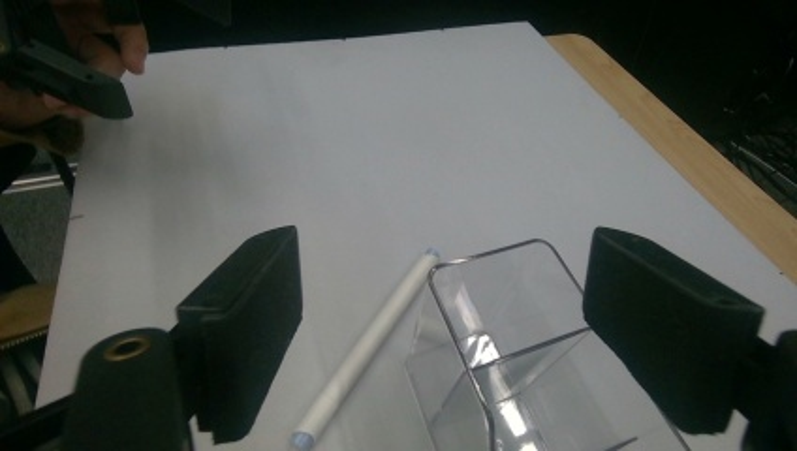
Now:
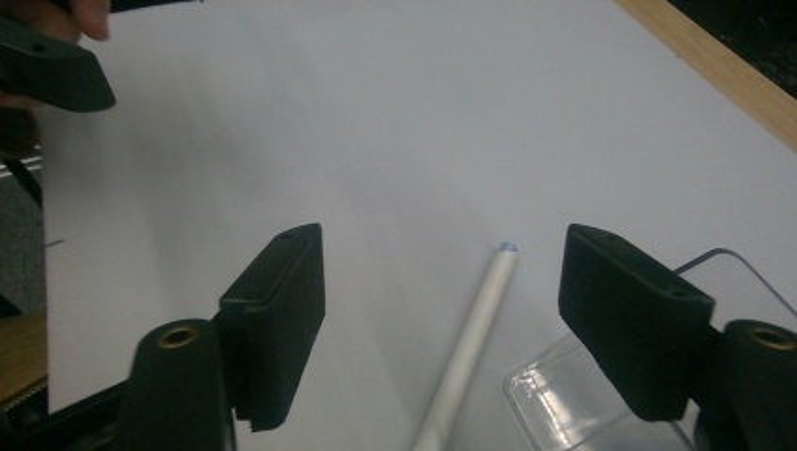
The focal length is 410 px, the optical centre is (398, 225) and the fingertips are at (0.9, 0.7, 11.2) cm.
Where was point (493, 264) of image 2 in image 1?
[416, 264]
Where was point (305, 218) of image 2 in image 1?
[277, 220]
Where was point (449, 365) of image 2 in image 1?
[361, 338]
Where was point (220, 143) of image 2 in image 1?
[221, 158]
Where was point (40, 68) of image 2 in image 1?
[88, 89]
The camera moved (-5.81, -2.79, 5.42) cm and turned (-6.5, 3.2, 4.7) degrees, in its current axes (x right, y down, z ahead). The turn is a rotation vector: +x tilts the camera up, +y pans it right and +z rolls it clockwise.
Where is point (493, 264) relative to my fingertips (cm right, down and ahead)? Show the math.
Match in image 1: (416, 264)
Lens distortion: small
Without the rotation = (416, 264) rotated by (6.5, -3.2, -4.7) degrees = (394, 217)
Disparity in x = 394 − 493 = -99 px
Pixels from centre = 394 − 398 = -4 px
Depth = (focal length × move right − pixels from centre × move ahead) / disparity = (410 × (-5.81) − (-4) × 5.42) / (-99) = (-2382.1 − (-21.68)) / (-99) = -2360.42 / (-99) = 23.8 cm
Right of the camera = (x − centre x) × depth / focal length = (493 − 398) × 23.8 / 410 = 5.5 cm
Down from the camera = (y − centre y) × depth / focal length = (264 − 225) × 23.8 / 410 = 2.3 cm
From the fingertips = (right, down, depth) − fingertips = (5.5, 2.3, 23.8) − (0.9, 0.7, 11.2) = (4.6, 1.6, 12.6) cm
Would the fingertips close on that exact spot? no
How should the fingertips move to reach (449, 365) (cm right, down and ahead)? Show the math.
Match in image 1: (361, 338)
Lens distortion: small
Without the rotation = (361, 338) rotated by (6.5, -3.2, -4.7) degrees = (346, 293)
Disparity in x = 346 − 449 = -103 px
Pixels from centre = 346 − 398 = -52 px
Depth = (focal length × move right − pixels from centre × move ahead) / disparity = (410 × (-5.81) − (-52) × 5.42) / (-103) = (-2382.1 − (-281.84)) / (-103) = -2100.26 / (-103) = 20.4 cm
Right of the camera = (x − centre x) × depth / focal length = (449 − 398) × 20.4 / 410 = 2.5 cm
Down from the camera = (y − centre y) × depth / focal length = (365 − 225) × 20.4 / 410 = 7.0 cm
From the fingertips = (right, down, depth) − fingertips = (2.5, 7.0, 20.4) − (0.9, 0.7, 11.2) = (1.6, 6.3, 9.2) cm
Would the fingertips close on that exact spot? no
